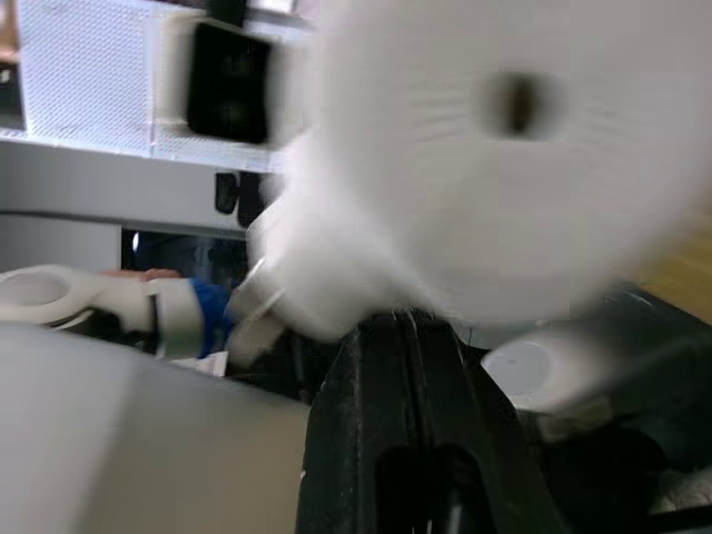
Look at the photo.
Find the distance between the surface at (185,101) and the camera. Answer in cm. 17.4 centimetres
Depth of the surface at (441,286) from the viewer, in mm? 65 millimetres
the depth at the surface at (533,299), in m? 0.065 metres
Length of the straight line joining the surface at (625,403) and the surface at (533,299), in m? 0.359 metres
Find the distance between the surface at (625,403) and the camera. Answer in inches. 13.8 inches
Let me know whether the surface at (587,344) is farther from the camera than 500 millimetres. no
